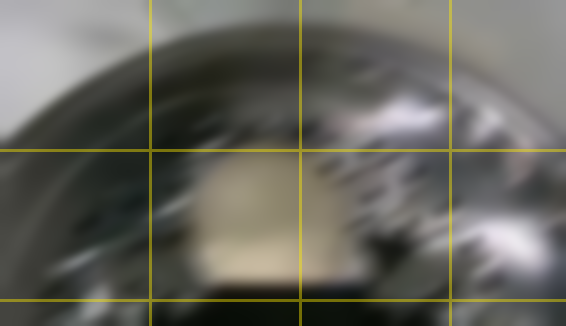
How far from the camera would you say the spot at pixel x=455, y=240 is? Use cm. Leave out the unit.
25.9
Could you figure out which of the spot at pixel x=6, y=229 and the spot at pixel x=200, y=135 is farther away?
spot at pixel x=200, y=135
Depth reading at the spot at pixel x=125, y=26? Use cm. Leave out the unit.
39.5
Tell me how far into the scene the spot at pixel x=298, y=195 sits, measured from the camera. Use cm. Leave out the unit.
23.0
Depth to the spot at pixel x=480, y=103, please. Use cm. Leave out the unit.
20.2
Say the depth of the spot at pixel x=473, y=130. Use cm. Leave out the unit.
22.0
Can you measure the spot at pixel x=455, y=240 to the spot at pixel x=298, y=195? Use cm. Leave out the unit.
9.2
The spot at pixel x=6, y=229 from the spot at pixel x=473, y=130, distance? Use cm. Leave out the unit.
20.9
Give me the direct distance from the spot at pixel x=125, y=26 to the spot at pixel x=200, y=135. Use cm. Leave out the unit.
21.0
